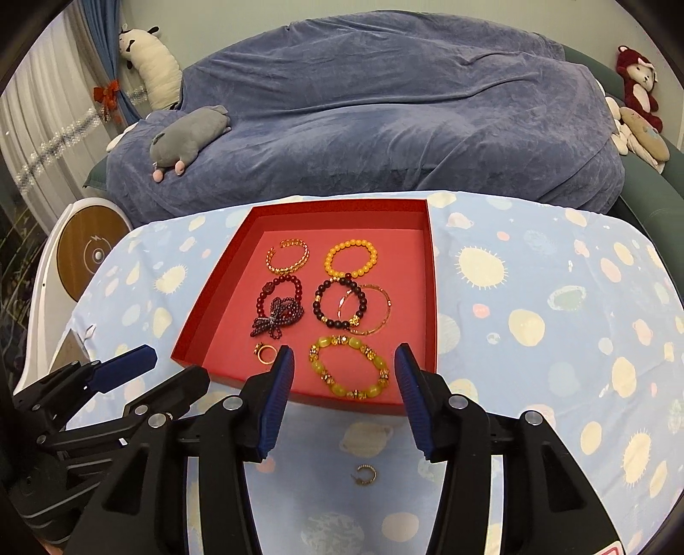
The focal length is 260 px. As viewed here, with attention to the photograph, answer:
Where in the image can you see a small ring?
(365, 475)

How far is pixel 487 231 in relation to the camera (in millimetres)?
317

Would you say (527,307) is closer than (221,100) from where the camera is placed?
Yes

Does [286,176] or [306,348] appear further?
[286,176]

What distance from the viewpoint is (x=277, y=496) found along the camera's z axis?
0.550 ft

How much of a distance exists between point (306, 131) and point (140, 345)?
803 mm

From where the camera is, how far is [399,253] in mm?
312

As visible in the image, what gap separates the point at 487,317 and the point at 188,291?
0.382m

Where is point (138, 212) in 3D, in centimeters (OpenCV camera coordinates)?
(-94.9, -34.7, 91.7)

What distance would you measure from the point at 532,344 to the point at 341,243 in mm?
253

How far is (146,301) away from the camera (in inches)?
13.23

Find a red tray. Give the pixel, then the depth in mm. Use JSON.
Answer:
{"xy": [431, 299], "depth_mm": 226}

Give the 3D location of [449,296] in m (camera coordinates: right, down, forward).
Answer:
(0.112, 0.009, 0.265)

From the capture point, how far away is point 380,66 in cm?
80.4

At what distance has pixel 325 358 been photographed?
24.5 cm

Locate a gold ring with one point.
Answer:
(265,353)

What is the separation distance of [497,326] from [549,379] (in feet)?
0.263

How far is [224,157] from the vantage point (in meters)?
0.800

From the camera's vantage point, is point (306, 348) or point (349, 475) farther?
point (306, 348)

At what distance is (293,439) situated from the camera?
200 millimetres
